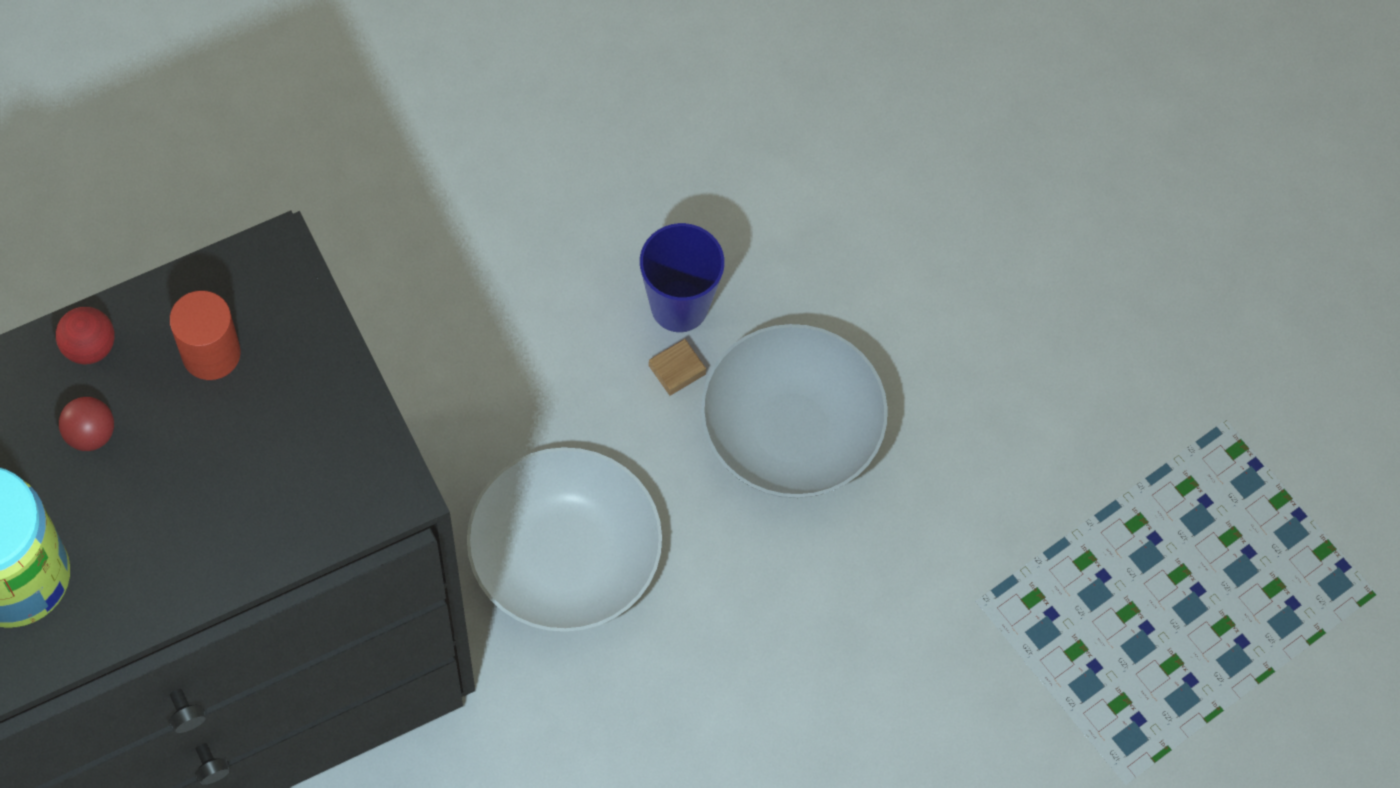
the bowl at x=564, y=539 observed depth: 2.65 meters
the point at x=287, y=26 camera range: 2.85 meters
sensor-to-cylinder at x=205, y=335 distance: 2.15 meters
more distant: the ball at x=86, y=424 or the point at x=559, y=580: the point at x=559, y=580
the point at x=943, y=712 z-depth: 2.61 meters
straight-line distance the cylinder at x=205, y=335 to the bowl at x=564, y=539: 0.58 meters
the point at x=735, y=454 observed depth: 2.68 meters
